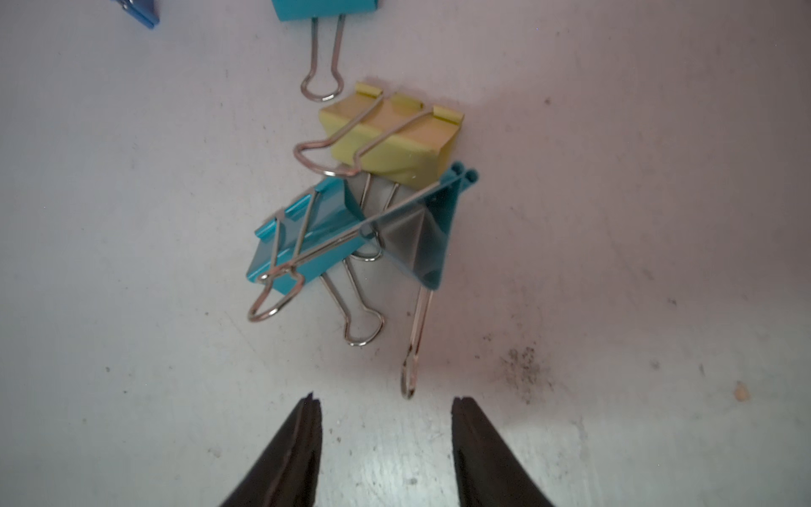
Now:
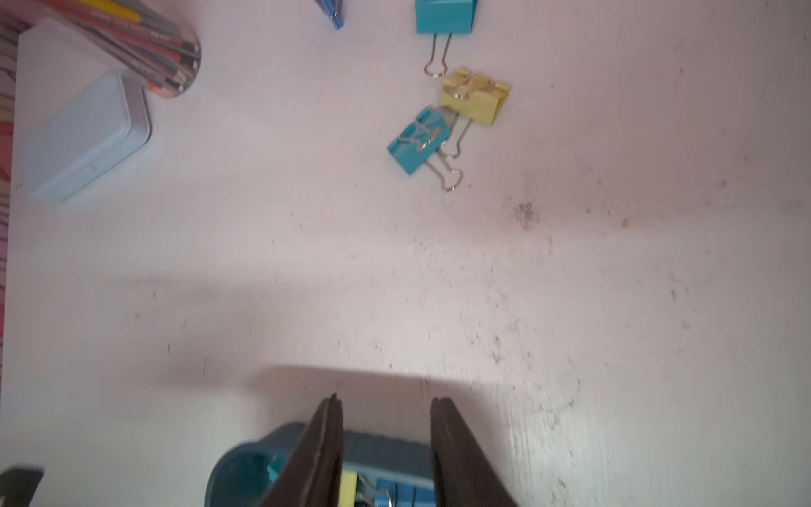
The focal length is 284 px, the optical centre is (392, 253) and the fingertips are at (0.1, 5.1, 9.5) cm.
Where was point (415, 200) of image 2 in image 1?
[313, 345]
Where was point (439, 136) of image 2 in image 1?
[339, 232]
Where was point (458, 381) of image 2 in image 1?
out of view
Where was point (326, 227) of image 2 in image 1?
[166, 396]
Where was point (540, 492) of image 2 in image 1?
out of view
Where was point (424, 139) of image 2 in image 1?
[308, 246]
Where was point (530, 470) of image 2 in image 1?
out of view
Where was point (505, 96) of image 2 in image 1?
[457, 129]
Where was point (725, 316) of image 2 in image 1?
out of view
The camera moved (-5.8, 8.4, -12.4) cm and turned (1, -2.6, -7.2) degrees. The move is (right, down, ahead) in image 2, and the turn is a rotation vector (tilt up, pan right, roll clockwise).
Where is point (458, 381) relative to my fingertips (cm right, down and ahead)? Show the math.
Match in image 1: out of view, so can't triangulate
Depth ≈ 24.1 cm
Right of the camera ≈ 5.6 cm
Down from the camera ≈ 10.1 cm
From the fingertips = (right, down, depth) − fingertips = (5.6, 10.1, 24.1) − (0.1, 5.1, 9.5) = (5.5, 5.0, 14.6) cm
Is that point where the fingertips would close? no
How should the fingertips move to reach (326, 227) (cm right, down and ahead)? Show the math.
Match in image 1: (166, 396)
Lens distortion: small
Without the rotation = (166, 396) rotated by (-1, 2.6, 7.2) degrees = (169, 369)
Parallax in x = 169 − 326 = -157 px
Pixels from centre = 169 − 392 = -223 px
Depth = (focal length × move right − pixels from centre × move ahead) / parallax = (284 × (-5.8) − (-223) × (-12.4)) / (-157) = (-1647.2 − 2765.2) / (-157) = -4412.4 / (-157) = 28.1 cm
Right of the camera ≈ -6.5 cm
Down from the camera ≈ -2.4 cm
From the fingertips = (right, down, depth) − fingertips = (-6.5, -2.4, 28.1) − (0.1, 5.1, 9.5) = (-6.6, -7.5, 18.6) cm
Is that point where the fingertips would close? no
